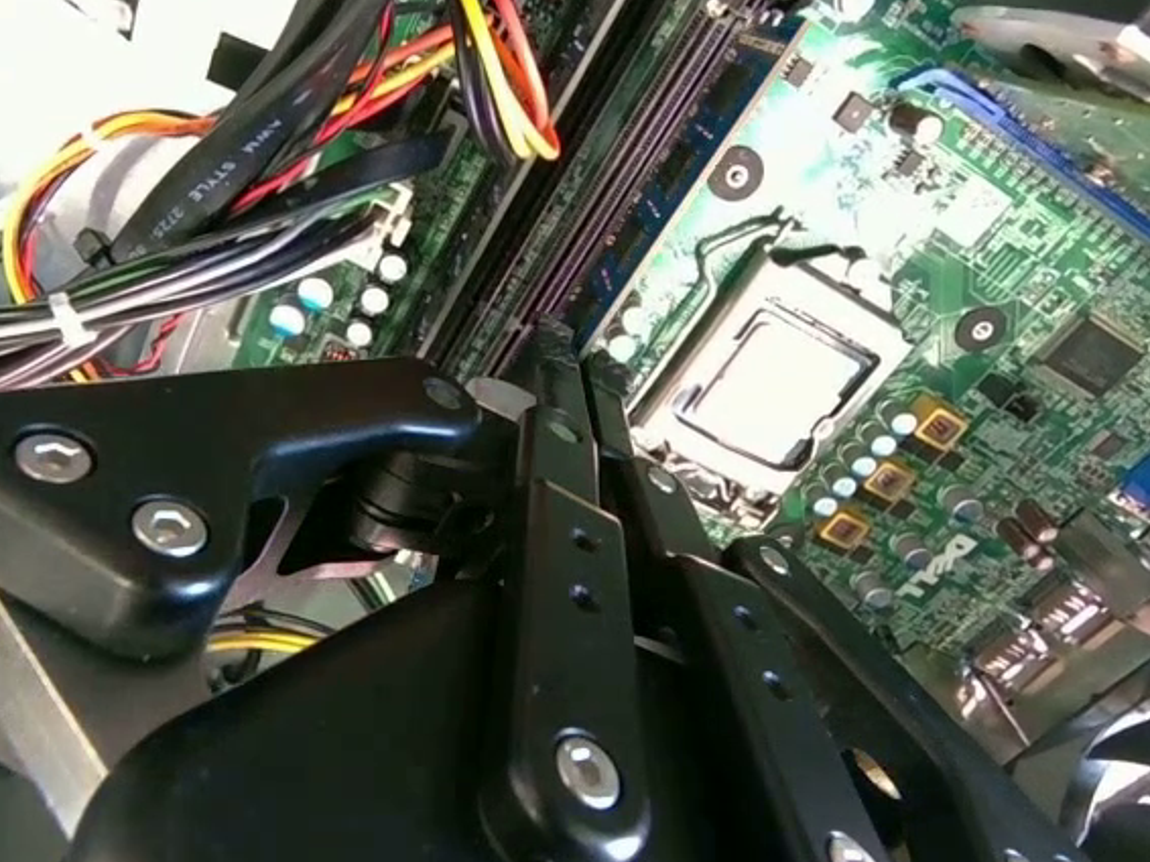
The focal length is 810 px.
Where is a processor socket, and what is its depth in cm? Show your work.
Location: (791, 350)
Edges: (697, 464), (848, 285)
Span in the image = sqrt((848 - 697)^2 + (464 - 285)^2) = 234 px
Physical span: about 5.5 cm
Distance from the camera = focal length * physical span / span in the image = 810 * 5.5 / 234 = 19.0 cm
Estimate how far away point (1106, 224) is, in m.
0.179
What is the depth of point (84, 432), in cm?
7.6
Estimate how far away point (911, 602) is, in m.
0.240
